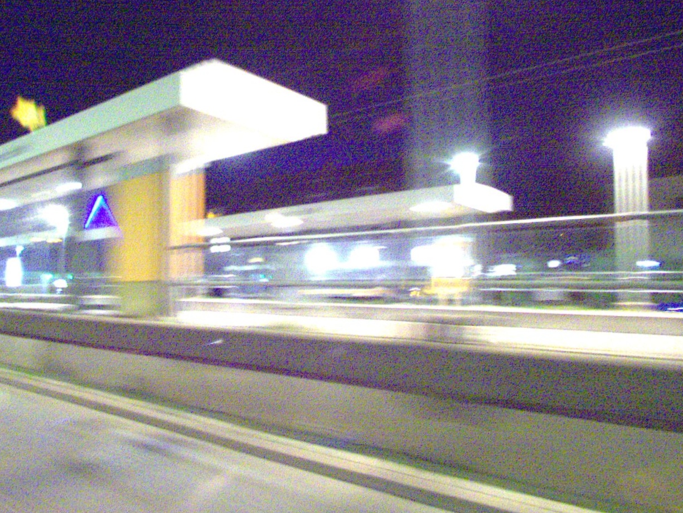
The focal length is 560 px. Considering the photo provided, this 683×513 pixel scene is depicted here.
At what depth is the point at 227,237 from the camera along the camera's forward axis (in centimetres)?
598

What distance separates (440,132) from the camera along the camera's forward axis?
178 inches

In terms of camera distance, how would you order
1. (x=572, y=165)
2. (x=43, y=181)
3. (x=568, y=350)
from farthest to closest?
(x=572, y=165), (x=43, y=181), (x=568, y=350)

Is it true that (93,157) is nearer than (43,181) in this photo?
Yes

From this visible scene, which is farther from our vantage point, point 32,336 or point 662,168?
point 662,168

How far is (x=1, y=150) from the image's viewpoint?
30.3 ft

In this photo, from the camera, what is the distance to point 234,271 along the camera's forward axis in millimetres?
6067

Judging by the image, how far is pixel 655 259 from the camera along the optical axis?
1883 cm

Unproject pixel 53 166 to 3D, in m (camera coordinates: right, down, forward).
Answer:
(-4.69, -1.42, 8.60)

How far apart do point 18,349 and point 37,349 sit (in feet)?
2.25

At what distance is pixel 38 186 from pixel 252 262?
7.97m

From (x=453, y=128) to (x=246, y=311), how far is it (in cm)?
485

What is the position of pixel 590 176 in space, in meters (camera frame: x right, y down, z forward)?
(21.18, -6.66, 50.88)

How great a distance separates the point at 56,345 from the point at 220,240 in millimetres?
3651

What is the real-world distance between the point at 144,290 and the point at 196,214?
4638cm

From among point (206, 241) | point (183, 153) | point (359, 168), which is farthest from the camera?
point (359, 168)

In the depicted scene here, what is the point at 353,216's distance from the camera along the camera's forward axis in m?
16.8

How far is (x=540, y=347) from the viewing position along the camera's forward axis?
3.83 metres

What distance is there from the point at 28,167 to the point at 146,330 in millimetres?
5202

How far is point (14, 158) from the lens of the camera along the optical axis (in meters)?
9.03

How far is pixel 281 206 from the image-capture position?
56.0 ft

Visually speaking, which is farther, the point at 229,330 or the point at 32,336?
the point at 32,336

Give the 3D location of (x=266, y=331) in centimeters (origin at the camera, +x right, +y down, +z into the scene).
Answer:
(-74, 70, 530)
